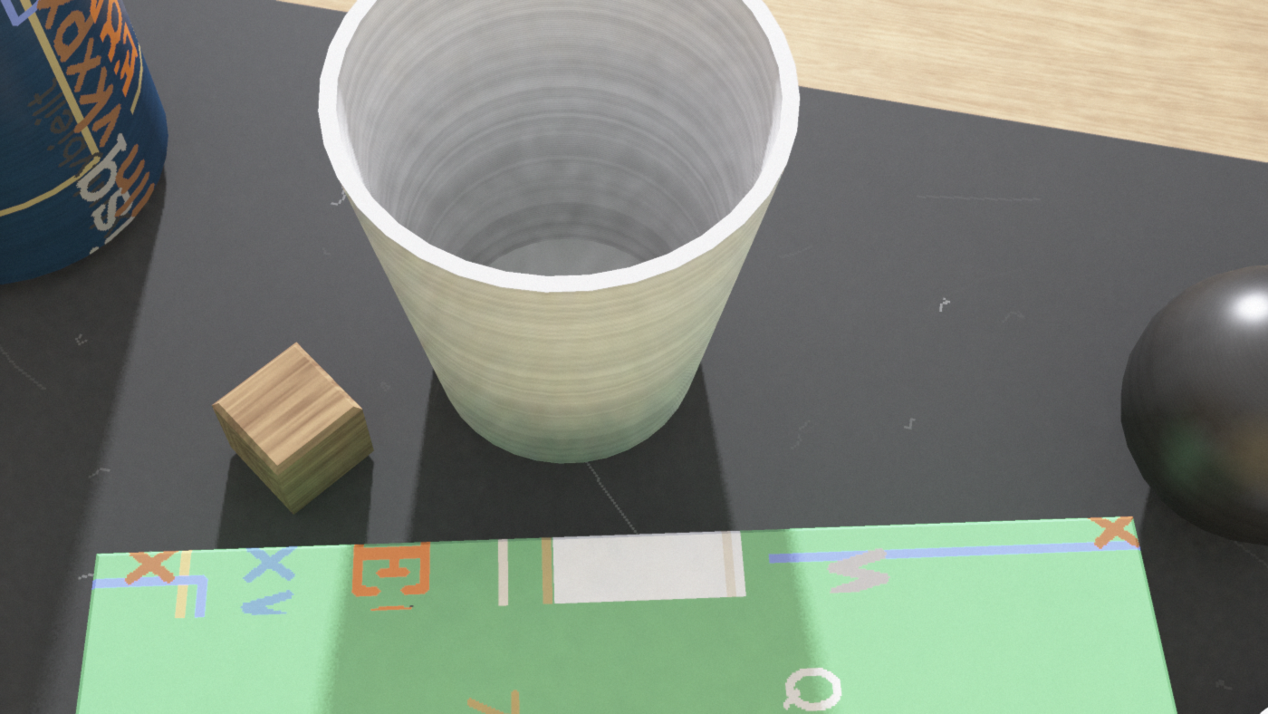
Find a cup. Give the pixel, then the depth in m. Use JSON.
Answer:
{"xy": [560, 192], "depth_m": 0.345}

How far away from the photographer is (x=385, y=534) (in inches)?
12.79

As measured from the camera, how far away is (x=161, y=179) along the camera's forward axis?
368mm

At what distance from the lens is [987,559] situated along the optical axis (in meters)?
0.29

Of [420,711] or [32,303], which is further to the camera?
[32,303]

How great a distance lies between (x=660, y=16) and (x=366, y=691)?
0.455 ft

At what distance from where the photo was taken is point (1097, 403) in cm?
34.4

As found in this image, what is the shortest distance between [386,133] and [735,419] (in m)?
0.10

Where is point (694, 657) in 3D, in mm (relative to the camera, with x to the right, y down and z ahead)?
(11, 54, 276)

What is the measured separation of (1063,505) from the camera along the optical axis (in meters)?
0.33

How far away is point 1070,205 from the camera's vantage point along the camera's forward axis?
0.37m

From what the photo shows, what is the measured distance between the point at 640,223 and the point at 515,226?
2.9 centimetres

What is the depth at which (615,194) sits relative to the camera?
0.34 m

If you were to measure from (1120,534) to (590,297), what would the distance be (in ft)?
0.38

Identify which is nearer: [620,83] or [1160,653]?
[1160,653]

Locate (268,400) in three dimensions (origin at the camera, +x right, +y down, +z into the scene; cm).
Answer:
(-7.5, 0.9, 31.5)

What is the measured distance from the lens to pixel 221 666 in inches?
10.76
